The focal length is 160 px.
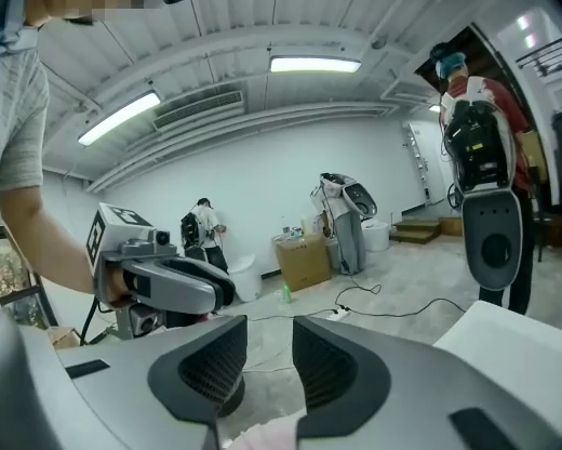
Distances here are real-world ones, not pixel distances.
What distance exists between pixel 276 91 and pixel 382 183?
254.9 cm

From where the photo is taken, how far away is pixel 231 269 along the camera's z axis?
1968 mm

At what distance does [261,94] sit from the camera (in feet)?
7.043

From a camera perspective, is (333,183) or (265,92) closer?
(333,183)

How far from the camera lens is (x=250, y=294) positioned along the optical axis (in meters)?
1.937

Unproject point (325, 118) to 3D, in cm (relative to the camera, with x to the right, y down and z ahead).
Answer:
(85.3, -198.7, 272.5)

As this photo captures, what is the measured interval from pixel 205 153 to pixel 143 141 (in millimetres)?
1061

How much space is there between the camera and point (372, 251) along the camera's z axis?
247.4 centimetres

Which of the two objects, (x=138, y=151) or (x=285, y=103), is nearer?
(x=138, y=151)

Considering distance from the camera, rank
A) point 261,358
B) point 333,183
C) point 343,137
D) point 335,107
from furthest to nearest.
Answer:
point 343,137, point 335,107, point 333,183, point 261,358

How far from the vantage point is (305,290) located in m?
1.876

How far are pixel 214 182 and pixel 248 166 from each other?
0.623 meters

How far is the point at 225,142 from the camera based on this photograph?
8.271 feet

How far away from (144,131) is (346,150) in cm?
347.5

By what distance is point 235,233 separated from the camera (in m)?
2.596

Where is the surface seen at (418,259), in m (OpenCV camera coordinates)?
(1.739, 0.397, 1.693)

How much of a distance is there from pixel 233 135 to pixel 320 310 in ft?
9.362

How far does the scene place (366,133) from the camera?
9.739 ft

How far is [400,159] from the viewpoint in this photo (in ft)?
10.099

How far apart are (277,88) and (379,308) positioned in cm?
305.8

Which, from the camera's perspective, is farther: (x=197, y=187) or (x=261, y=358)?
(x=197, y=187)

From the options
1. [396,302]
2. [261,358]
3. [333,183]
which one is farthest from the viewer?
[333,183]

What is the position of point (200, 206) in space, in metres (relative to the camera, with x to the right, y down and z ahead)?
(-1.093, -0.270, 2.053)
